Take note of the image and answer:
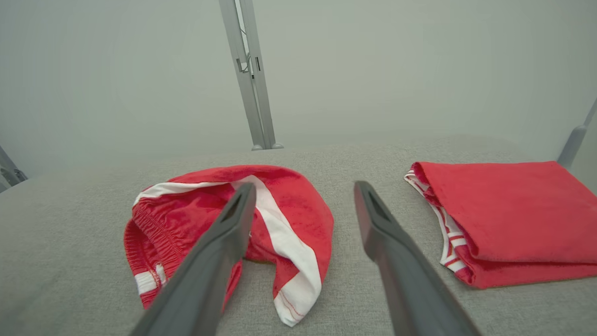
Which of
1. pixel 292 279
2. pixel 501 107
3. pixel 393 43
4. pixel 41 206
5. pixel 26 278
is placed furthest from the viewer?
pixel 501 107

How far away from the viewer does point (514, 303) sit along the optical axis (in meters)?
0.204

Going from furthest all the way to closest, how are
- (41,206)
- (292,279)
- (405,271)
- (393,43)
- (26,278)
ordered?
(393,43), (41,206), (26,278), (292,279), (405,271)

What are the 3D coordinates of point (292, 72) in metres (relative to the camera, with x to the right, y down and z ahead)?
(-0.016, -0.266, 0.684)

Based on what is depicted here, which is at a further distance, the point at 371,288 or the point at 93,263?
the point at 93,263

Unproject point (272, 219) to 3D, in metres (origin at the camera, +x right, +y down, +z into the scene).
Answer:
(-0.025, 0.048, 0.230)

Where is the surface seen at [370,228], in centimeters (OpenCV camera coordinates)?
(2.5, 2.1, 8.6)

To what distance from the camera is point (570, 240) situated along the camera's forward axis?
22.4 centimetres

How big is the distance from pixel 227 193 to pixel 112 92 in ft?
2.406

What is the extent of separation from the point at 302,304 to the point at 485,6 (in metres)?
0.774

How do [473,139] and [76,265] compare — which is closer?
[76,265]

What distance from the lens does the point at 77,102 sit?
75.3cm

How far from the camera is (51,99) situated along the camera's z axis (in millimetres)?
749

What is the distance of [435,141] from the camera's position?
1.544 feet

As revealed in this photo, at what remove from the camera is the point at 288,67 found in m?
0.679

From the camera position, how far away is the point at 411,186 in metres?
0.341

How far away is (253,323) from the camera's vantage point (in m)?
0.210

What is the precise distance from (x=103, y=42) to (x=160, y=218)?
0.712 m

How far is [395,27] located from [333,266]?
0.620m

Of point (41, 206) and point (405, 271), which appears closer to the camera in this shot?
point (405, 271)

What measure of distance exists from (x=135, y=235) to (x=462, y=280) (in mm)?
313

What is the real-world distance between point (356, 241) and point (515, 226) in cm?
15.3

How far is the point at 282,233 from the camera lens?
22.4 centimetres
